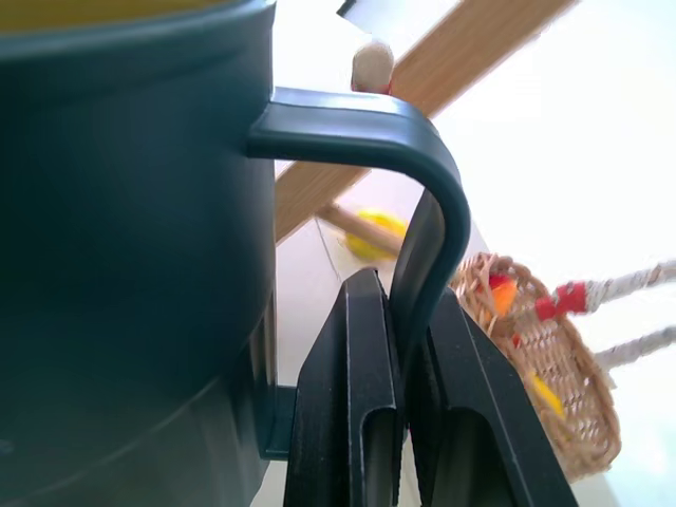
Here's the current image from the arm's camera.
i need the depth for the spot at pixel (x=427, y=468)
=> 6.5 centimeters
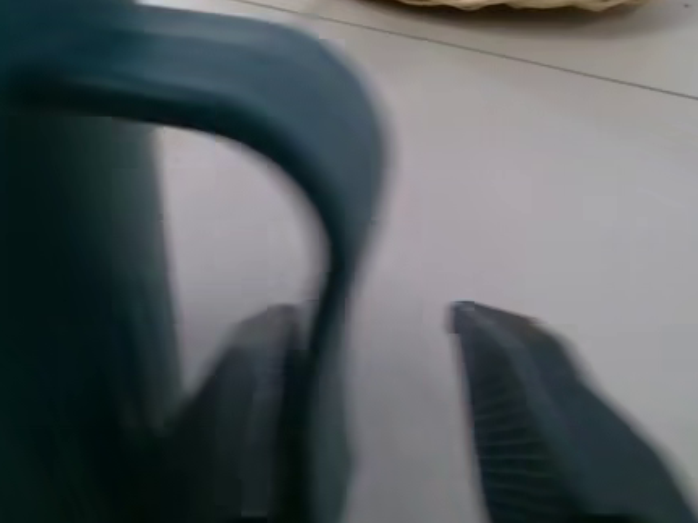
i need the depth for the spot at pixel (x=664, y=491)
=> 6.1 centimeters
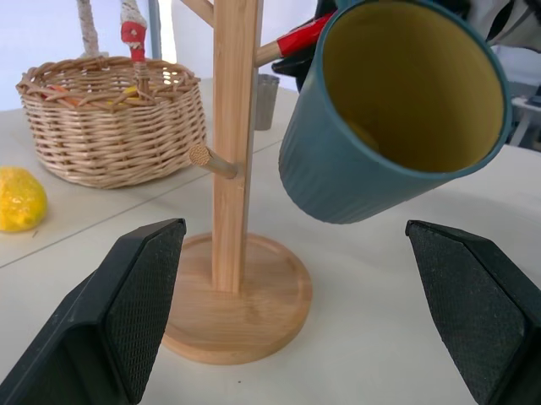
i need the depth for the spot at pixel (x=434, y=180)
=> 11.3 centimeters
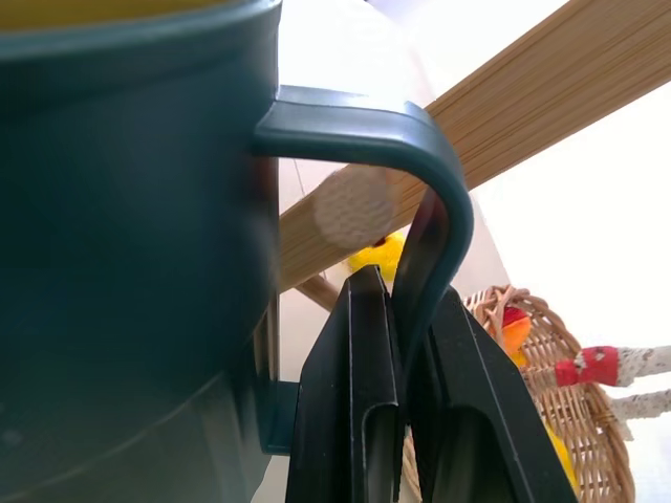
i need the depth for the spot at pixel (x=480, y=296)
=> 34.6 centimeters
